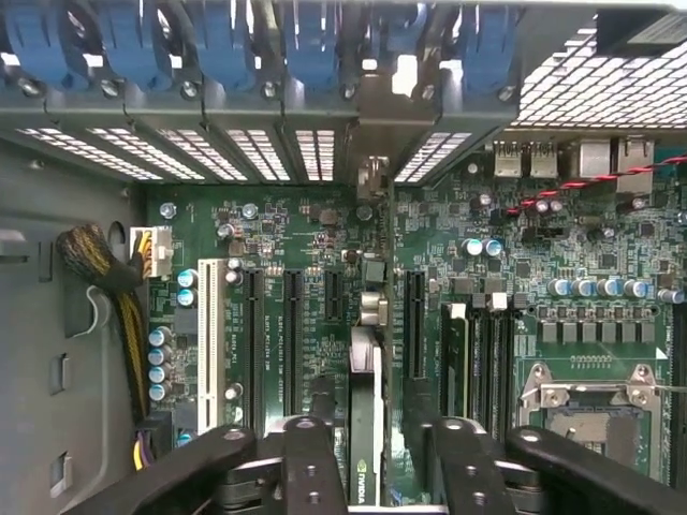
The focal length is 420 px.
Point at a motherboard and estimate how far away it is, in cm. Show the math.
Pixel: (532, 310)
Opposite edges: (150, 333), (675, 326)
Size in pixels = √((675 - 150)² + (333 - 326)²) = 525 px
Actual size ≈ 27.3 cm
Depth = focal length · actual size / size in pixels = 420 · 27.3 / 525 = 21.8 cm
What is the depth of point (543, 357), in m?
0.220
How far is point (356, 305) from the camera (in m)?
0.217
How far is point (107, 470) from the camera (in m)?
0.192
